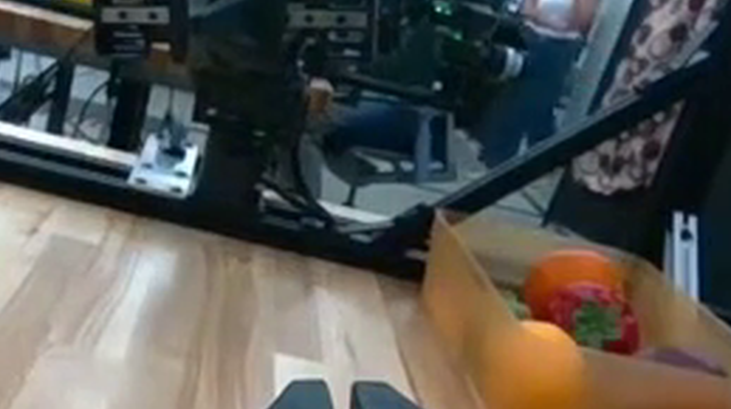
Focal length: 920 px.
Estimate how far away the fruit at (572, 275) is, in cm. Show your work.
Physical span: about 7.5 cm
Endpoints: (523, 289), (615, 263)
Span in pixels = sqrt((615 - 523)^2 + (289 - 263)^2) = 96 px
Depth = focal length * physical span / span in pixels = 920 * 7.5 / 96 = 71.9 cm
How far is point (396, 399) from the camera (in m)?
0.10
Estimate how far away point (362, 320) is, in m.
0.66
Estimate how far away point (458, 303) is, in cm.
66.1
